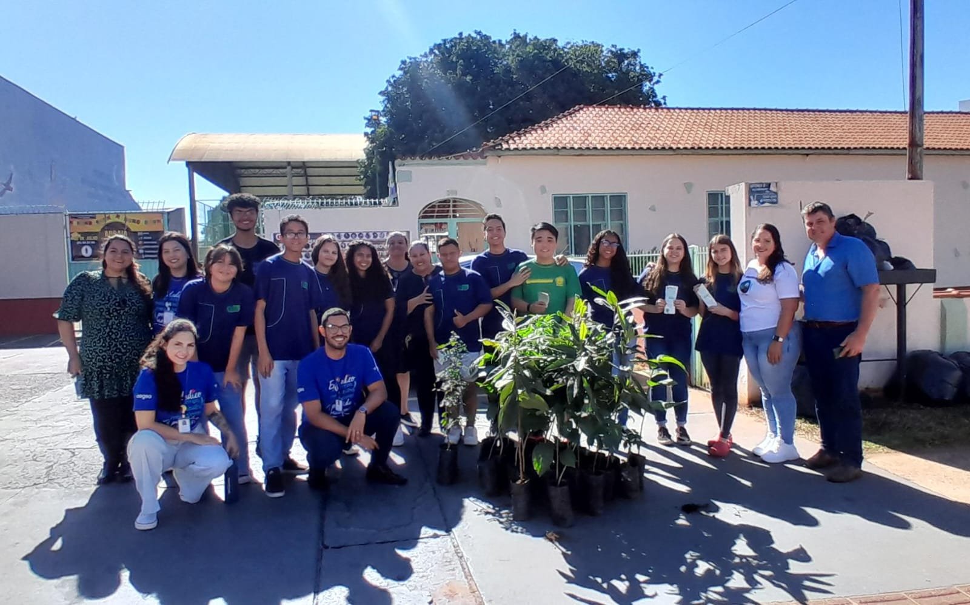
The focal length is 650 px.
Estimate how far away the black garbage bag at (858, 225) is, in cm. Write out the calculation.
Opposite edges: (836, 222), (876, 232)
True size ≈ 40.7 cm
Apparent size = sqrt((876 - 836)^2 + (232 - 222)^2) = 41 px
Distance = focal length * true size / apparent size = 650 * 40.7 / 41 = 645.2 cm
